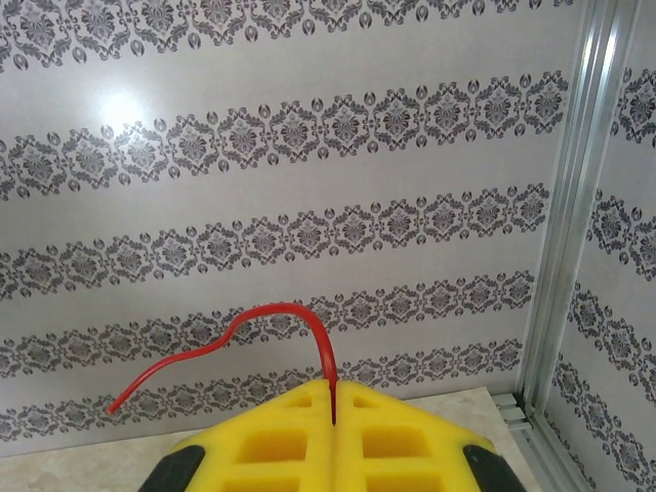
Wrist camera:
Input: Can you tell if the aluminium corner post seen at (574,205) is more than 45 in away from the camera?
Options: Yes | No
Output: No
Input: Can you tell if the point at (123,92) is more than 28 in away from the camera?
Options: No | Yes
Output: No
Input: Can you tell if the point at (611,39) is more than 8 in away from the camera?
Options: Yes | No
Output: Yes
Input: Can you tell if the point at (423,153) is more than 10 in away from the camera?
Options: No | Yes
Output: Yes
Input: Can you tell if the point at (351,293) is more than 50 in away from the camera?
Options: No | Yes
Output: No
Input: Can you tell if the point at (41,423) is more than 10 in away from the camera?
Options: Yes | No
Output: Yes
